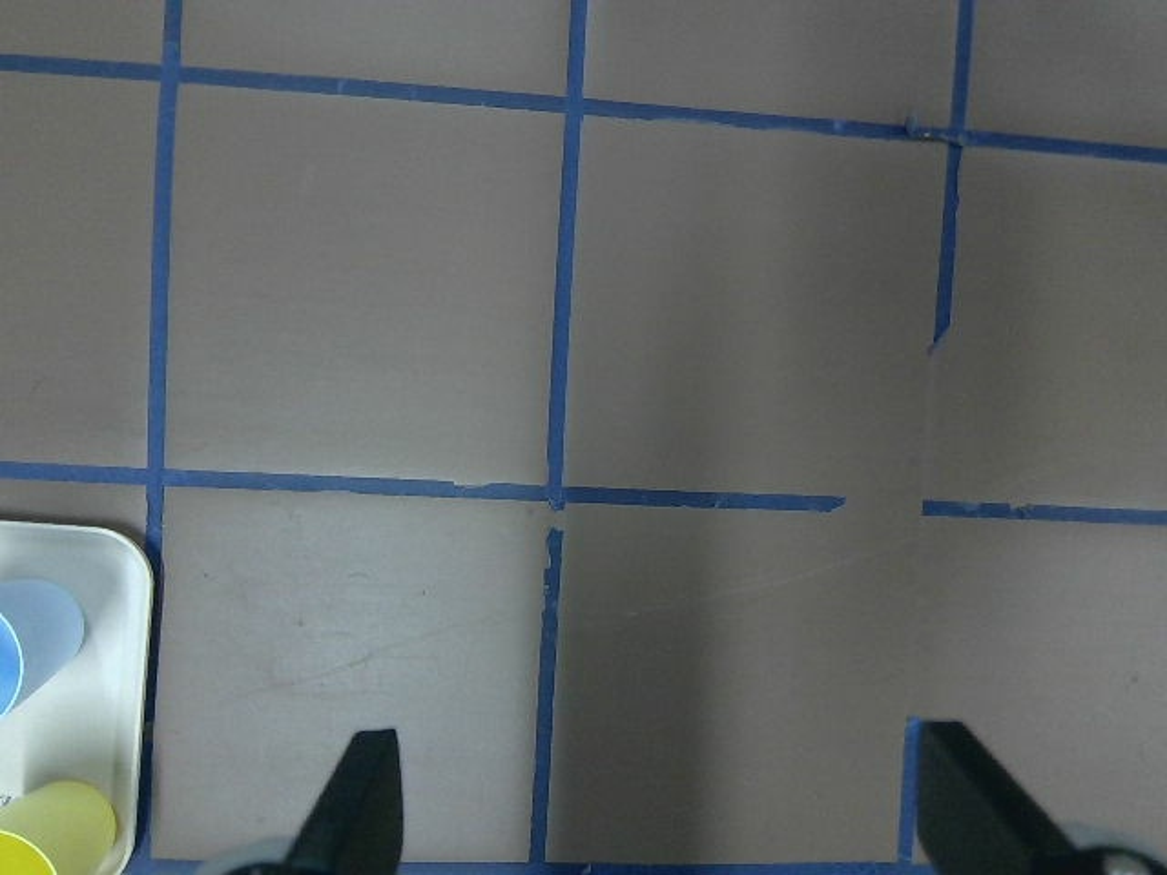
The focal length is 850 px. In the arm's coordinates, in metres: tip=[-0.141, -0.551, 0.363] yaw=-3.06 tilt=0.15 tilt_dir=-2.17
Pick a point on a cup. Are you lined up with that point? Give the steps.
Cup: pixel (42, 620)
Where the gripper would land: (558, 536)
Error right in the picture ≈ -0.284 m
Error up in the picture ≈ -0.032 m
Picture right, in the arm's axes = (cos(yaw), sin(yaw)) = (cos(-3.06), sin(-3.06)) = (-0.997, -0.082)
Picture up, in the arm's axes = (-sin(yaw), cos(yaw)) = (0.082, -0.997)
Move = error right × picture right + error up × picture up = -0.284 × (-0.997, -0.082) + (-0.032) × (0.082, -0.997) = (0.281, 0.055) m
New position = tip + move = (-0.141, -0.551) + (0.281, 0.055) = (0.140, -0.496) m
Distance to move = √(0.281² + 0.055²) = 0.286 m
Lined up (within 0.02 m)? 0.286 ≥ 0.02, so no
